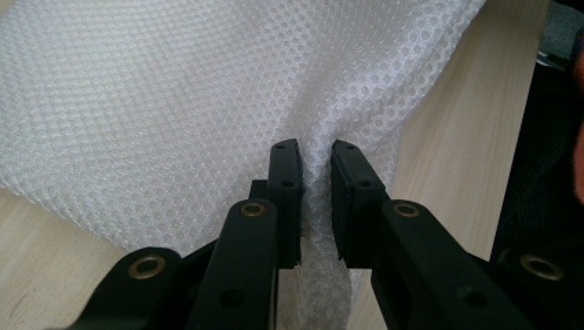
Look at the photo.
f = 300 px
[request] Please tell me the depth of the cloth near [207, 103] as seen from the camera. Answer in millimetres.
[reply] Around 144mm
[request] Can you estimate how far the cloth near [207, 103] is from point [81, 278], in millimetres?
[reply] Around 92mm
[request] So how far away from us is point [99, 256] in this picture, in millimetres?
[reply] Around 122mm
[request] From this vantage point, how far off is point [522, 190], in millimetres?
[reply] Around 171mm
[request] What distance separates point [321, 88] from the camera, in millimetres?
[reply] Around 119mm
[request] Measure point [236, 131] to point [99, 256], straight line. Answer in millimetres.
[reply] Around 77mm
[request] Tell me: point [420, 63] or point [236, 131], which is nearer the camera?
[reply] Point [420, 63]
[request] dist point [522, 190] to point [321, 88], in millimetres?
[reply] Around 140mm
